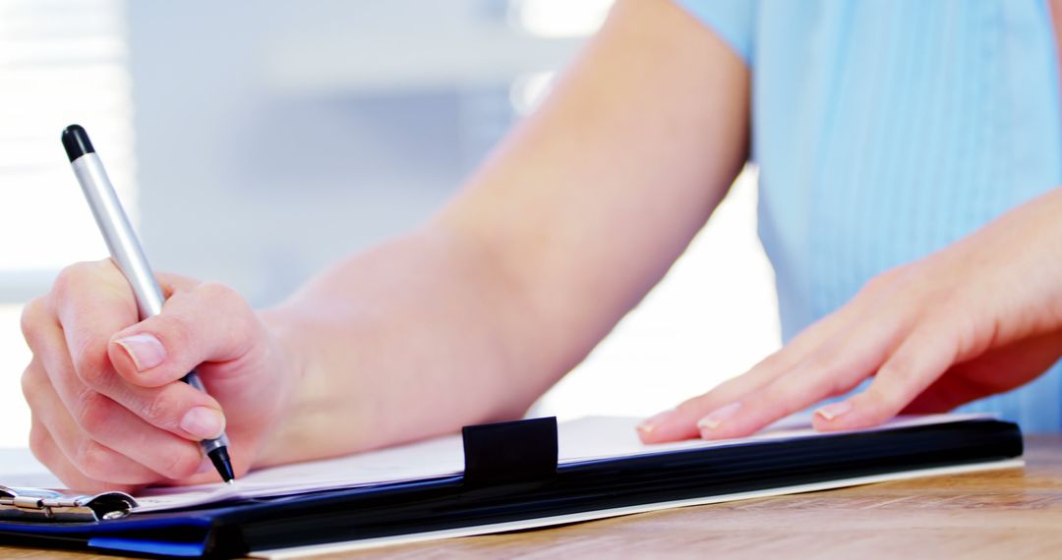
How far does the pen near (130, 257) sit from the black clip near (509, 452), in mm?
163 millimeters
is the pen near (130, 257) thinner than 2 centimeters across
yes
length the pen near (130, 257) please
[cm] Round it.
14 centimeters
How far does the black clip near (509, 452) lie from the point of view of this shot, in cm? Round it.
58 centimeters
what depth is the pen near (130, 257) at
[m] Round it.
0.64 meters
